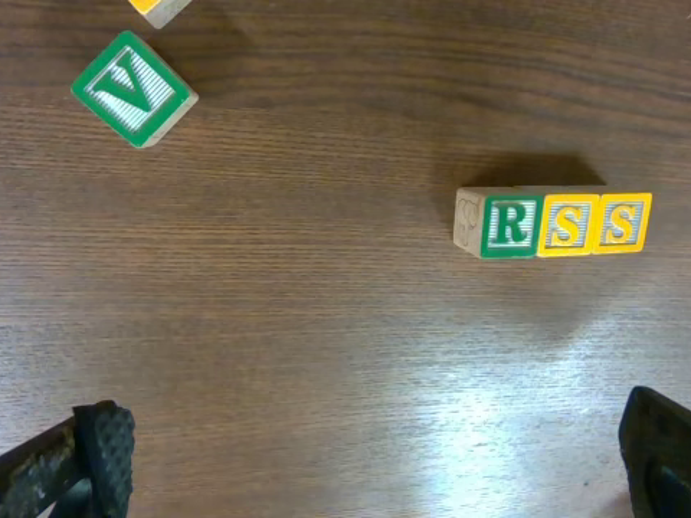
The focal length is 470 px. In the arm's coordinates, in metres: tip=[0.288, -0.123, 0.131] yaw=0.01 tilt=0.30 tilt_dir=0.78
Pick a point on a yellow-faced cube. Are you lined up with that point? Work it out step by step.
Yellow-faced cube: pixel (570, 209)
Going straight down, the gripper lands at: (297, 256)
Gap right in the picture ≈ 0.127 m
Gap up in the picture ≈ 0.025 m
Picture right, in the arm's axes = (cos(yaw), sin(yaw)) = (cos(0.01), sin(0.01)) = (1.000, 0.010)
Picture up, in the arm's axes = (-sin(yaw), cos(yaw)) = (-0.010, 1.000)
Move = gap right * picture right + gap up * picture up = 0.127 * (1.000, 0.010) + 0.025 * (-0.010, 1.000) = (0.127, 0.026) m
Goal = tip + move = (0.288, -0.123) + (0.127, 0.026) = (0.415, -0.097) m
Distance to move = sqrt(0.127^2 + 0.026^2) = 0.130 m
Lined up (within 0.02 m)? 0.130 >= 0.02, so no
